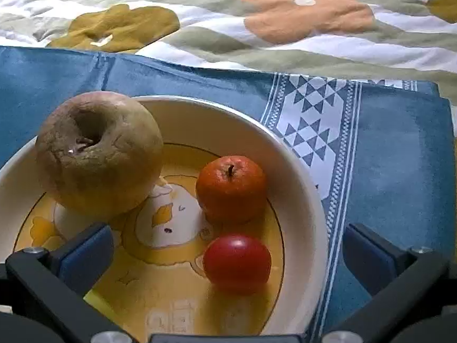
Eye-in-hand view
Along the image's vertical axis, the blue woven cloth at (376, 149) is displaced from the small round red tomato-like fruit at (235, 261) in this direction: up.
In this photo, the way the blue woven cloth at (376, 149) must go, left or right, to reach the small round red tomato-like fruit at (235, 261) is left.
